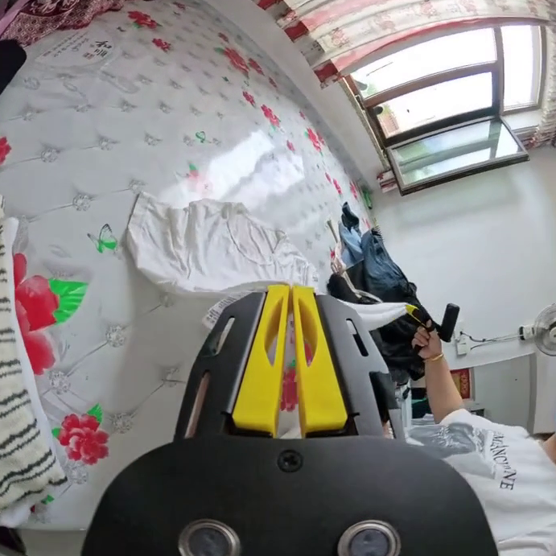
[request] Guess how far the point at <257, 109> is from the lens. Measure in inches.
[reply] Estimated at 32.4 inches.
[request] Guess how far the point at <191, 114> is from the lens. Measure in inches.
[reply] Estimated at 20.0 inches.
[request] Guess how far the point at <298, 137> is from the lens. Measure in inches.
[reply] Estimated at 43.2 inches.
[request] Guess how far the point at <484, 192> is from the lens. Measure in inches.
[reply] Estimated at 59.6 inches.
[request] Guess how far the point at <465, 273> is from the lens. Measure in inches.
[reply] Estimated at 63.2 inches.
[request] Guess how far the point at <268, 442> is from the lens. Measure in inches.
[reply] Estimated at 1.9 inches.
